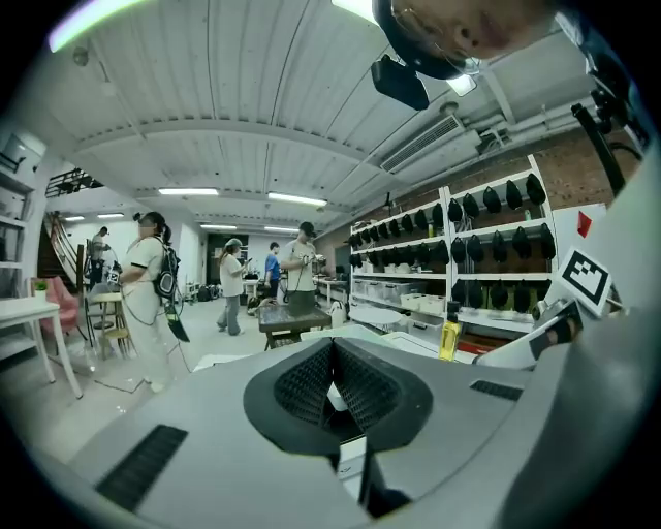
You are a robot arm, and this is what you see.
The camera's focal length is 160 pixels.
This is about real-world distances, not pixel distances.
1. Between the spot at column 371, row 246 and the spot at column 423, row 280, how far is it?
1.22 metres
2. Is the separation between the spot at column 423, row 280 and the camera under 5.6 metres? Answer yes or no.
yes
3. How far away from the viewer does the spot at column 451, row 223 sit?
1.48 metres
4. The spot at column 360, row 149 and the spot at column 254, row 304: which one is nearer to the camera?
the spot at column 360, row 149
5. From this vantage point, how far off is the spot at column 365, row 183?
3.32 metres
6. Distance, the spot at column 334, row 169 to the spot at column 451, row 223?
2.37 metres
